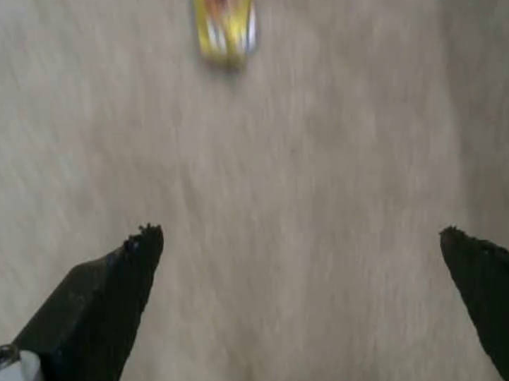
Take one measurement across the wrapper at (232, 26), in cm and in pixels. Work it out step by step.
Physical span ≈ 7.2 cm
Edges: (194, 26), (256, 26)
Span in pixels = 256 - 194 = 62 px
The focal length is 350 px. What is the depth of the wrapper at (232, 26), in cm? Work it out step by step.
Depth = focal length × physical span / span in pixels = 350 × 7.2 / 62 = 40.6 cm
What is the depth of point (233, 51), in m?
0.383
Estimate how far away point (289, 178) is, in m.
0.354
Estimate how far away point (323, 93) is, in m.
0.387
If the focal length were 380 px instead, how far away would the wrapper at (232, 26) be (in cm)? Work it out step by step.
Depth = focal length × physical span / span in pixels = 380 × 7.2 / 62 = 44.1 cm
